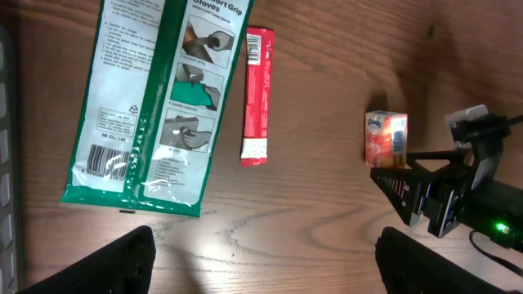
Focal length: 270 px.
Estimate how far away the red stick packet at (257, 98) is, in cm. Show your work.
Physical span ≈ 15.7 cm
Edges: (255, 165), (260, 27)
Span in pixels = √((260 - 255)² + (165 - 27)²) = 138 px
Depth = focal length · physical span / span in pixels = 270 · 15.7 / 138 = 30.7 cm
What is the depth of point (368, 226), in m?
0.41
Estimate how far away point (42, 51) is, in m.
0.24
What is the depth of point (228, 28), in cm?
27.7
